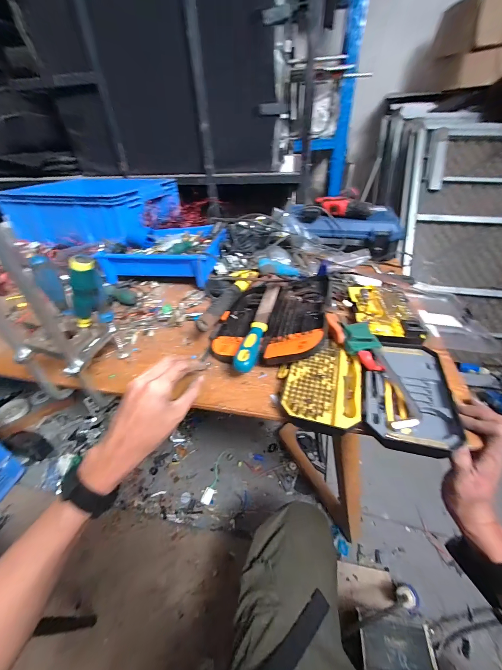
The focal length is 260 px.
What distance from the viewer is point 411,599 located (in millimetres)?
648

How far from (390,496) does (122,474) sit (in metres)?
0.945

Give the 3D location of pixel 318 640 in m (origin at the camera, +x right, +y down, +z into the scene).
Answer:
(0.113, 0.509, 0.439)

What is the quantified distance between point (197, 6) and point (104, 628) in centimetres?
174.3

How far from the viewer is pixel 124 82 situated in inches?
37.51

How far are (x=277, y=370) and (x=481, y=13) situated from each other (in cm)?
226.3

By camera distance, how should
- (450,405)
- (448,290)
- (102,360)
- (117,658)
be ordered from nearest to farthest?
(450,405) → (102,360) → (117,658) → (448,290)

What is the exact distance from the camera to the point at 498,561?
30.3 cm

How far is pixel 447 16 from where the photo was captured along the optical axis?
4.946ft

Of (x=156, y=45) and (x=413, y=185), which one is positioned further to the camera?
(x=413, y=185)

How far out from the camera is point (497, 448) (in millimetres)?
319

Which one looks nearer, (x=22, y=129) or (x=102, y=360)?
(x=102, y=360)

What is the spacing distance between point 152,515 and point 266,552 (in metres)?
0.548

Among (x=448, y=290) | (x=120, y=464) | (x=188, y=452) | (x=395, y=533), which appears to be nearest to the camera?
(x=120, y=464)

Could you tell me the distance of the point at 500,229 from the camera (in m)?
1.333

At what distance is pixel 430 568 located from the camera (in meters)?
0.775

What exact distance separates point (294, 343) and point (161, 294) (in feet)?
1.387

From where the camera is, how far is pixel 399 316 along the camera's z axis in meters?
0.495

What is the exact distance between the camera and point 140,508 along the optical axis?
93.2cm

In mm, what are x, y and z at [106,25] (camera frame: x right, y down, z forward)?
(-467, -997, 850)

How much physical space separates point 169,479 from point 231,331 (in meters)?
0.798

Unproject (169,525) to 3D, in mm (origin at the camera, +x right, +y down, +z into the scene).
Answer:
(-268, 628, 867)

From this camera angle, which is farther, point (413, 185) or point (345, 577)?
point (413, 185)
